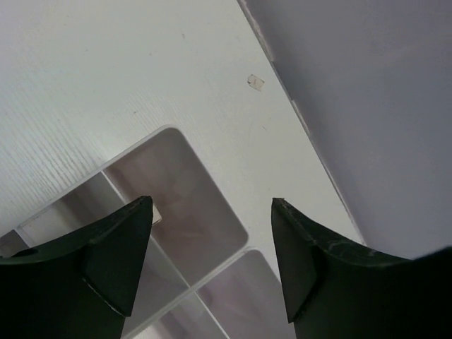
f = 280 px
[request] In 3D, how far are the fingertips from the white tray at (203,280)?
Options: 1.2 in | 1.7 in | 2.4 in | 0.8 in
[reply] 2.4 in
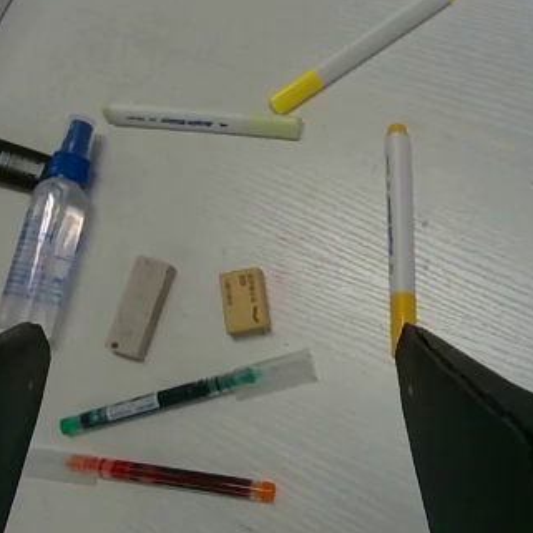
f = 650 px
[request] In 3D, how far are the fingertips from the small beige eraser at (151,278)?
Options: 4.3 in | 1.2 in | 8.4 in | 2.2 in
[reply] 8.4 in
